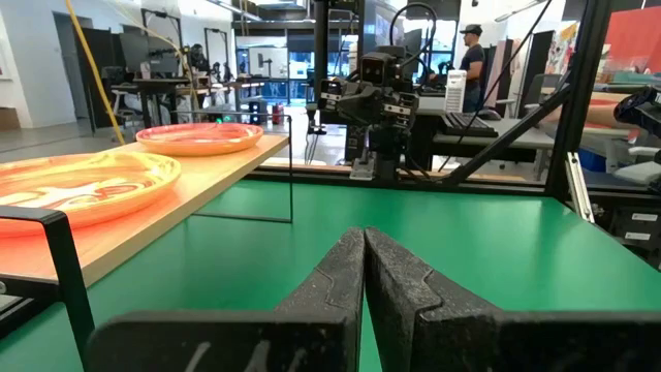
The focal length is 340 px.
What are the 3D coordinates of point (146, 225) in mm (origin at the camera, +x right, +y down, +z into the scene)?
(-127, 25, 225)

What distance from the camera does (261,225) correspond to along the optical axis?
1.886ft

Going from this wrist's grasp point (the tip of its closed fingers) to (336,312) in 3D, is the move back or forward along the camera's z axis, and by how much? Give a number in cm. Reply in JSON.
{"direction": "back", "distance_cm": 5.2}

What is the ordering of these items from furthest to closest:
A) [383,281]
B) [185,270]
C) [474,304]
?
[185,270] → [383,281] → [474,304]

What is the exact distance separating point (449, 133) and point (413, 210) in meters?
0.545

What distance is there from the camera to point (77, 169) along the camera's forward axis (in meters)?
0.299

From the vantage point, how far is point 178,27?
14.493 ft

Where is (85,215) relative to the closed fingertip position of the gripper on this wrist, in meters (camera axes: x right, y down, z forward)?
(-0.168, -0.002, 0.101)

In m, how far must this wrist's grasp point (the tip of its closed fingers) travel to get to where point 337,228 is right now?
0.459

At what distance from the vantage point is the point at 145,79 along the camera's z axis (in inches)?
142.90

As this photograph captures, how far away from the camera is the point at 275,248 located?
0.501 m

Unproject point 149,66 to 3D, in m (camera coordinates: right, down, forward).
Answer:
(-2.036, -1.353, 3.667)

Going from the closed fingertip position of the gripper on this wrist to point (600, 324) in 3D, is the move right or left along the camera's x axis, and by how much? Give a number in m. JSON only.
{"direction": "right", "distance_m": 0.018}

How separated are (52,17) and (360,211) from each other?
249.13 inches

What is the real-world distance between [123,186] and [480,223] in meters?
0.550

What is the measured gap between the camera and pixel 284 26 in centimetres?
444.6

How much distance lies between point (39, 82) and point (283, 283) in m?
6.175

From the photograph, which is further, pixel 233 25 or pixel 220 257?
pixel 233 25

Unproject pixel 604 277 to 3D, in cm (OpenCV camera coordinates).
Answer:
(36.2, 11.8, 44.1)

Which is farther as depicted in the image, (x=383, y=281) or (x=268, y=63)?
(x=268, y=63)

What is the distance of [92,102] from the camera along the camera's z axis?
468.0 cm

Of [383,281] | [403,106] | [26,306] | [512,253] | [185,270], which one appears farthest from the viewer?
[403,106]

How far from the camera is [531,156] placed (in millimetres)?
1064

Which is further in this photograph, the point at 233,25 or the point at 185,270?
the point at 233,25

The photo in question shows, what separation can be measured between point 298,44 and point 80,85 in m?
3.473

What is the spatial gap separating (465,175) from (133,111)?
4.726 meters

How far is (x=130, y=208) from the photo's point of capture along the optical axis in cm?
23.4
